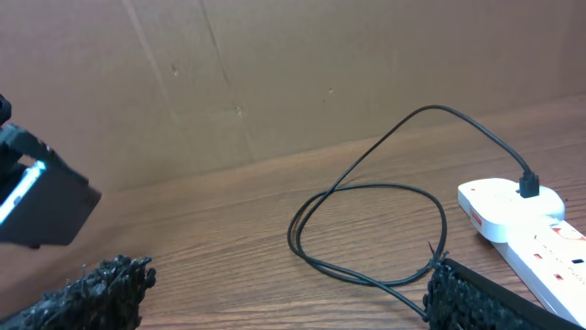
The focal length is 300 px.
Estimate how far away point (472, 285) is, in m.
0.075
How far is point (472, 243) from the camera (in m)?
0.311
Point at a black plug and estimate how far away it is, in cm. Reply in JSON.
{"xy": [529, 180], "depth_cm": 26.2}
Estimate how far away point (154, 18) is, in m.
0.554
